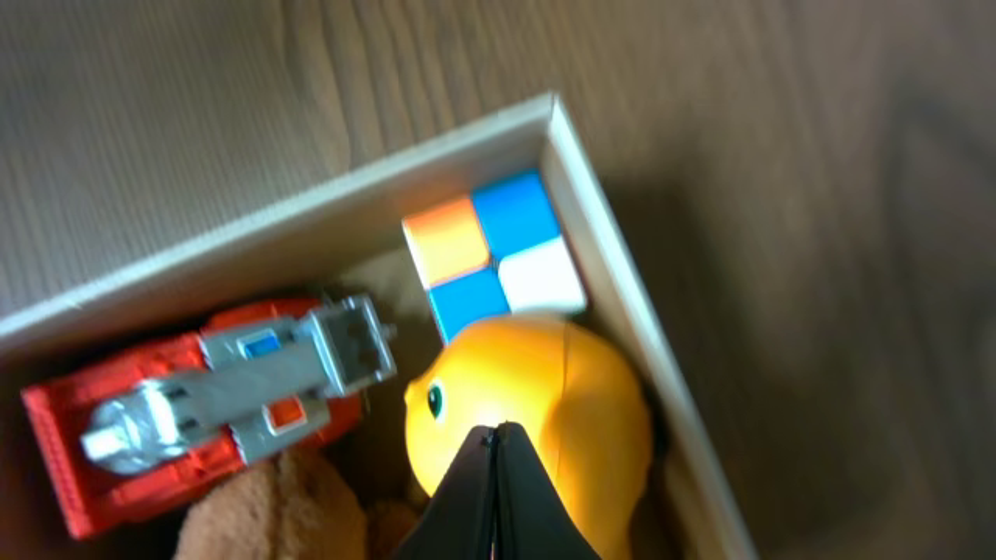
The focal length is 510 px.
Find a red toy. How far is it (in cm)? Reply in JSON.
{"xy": [126, 475], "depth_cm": 13.5}
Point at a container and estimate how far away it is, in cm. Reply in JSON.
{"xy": [316, 234], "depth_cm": 15.1}
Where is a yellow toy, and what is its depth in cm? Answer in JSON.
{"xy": [526, 372], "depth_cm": 13.1}
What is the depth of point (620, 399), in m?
0.135
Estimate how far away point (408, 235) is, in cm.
16.7
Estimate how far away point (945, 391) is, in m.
0.216
